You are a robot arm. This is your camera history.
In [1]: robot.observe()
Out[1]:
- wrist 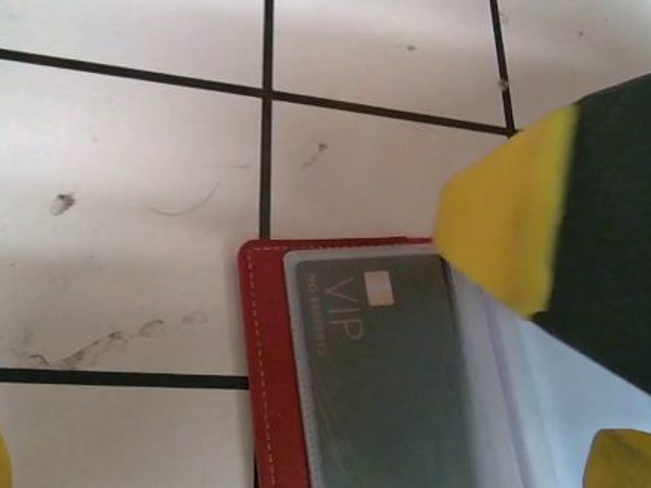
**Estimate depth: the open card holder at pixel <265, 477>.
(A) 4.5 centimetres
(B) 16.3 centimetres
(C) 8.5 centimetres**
B

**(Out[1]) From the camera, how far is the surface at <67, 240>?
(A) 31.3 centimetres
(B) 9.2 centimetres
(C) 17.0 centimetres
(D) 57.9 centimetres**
C

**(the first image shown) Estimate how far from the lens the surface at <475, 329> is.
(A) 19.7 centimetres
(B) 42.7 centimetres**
A

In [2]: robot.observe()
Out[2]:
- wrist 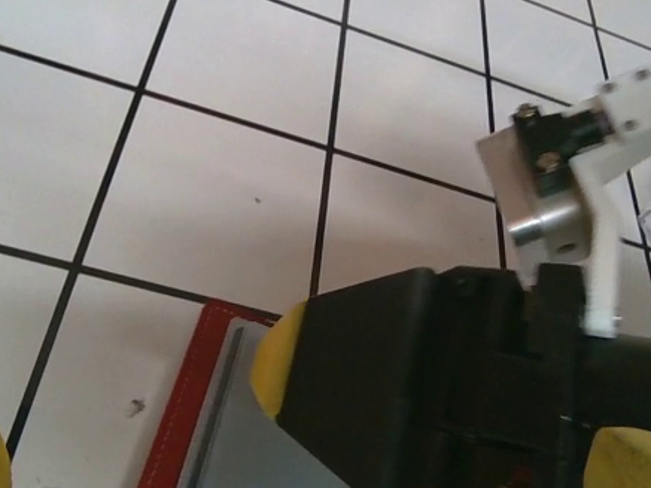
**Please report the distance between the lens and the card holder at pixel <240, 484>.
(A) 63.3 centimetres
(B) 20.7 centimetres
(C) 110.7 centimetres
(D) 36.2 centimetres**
B

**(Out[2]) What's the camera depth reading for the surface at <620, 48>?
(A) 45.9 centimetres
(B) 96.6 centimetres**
A

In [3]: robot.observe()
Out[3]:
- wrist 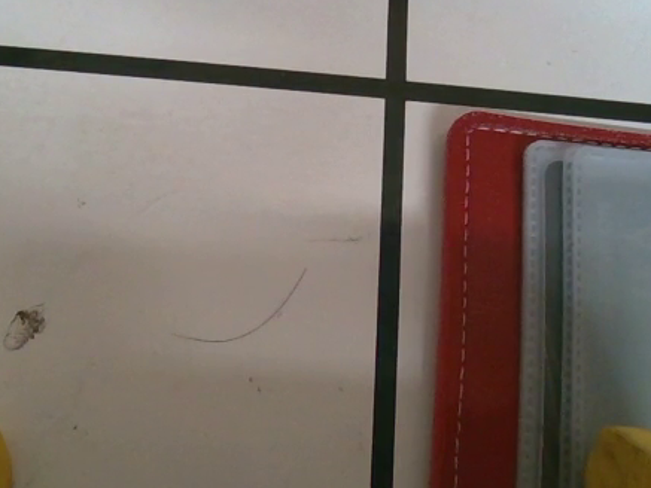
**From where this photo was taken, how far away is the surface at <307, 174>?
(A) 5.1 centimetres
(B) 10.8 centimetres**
B

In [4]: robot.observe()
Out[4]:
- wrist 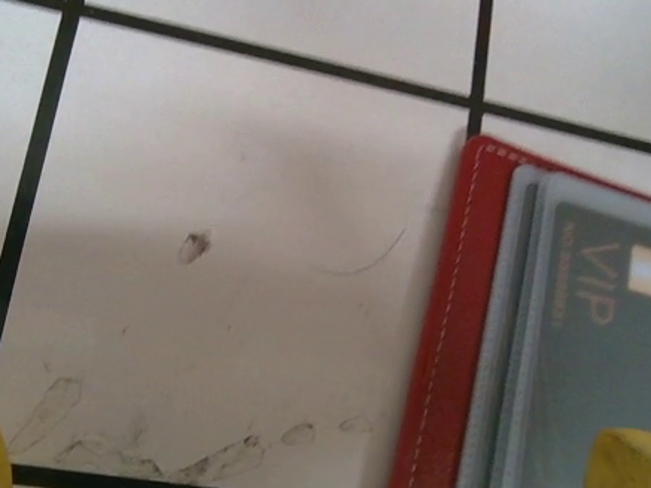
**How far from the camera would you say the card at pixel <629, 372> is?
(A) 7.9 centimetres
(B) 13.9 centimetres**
B

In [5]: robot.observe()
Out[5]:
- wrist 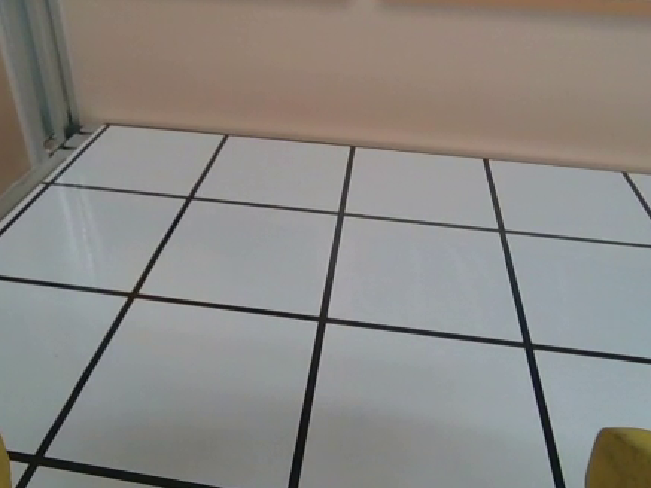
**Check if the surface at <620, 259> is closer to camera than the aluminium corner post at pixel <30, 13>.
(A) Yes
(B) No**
A

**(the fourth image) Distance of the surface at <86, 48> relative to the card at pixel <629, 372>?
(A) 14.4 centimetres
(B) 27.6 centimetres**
A

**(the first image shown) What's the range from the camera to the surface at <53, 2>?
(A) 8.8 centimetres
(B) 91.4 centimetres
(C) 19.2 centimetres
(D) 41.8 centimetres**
C

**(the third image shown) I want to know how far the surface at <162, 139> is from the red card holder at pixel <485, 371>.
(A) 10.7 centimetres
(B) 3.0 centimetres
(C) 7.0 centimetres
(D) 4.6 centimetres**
C

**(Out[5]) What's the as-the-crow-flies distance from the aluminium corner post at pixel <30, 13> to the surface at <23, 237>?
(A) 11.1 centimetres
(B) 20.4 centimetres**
B

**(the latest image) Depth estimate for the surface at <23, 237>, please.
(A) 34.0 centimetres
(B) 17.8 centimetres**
A

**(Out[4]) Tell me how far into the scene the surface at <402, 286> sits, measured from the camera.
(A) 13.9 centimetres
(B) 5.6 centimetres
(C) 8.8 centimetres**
A

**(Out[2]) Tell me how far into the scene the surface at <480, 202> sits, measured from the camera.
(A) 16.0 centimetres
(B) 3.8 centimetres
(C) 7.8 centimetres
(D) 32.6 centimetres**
D

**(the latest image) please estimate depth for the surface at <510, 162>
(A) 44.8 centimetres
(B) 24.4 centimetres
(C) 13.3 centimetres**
A

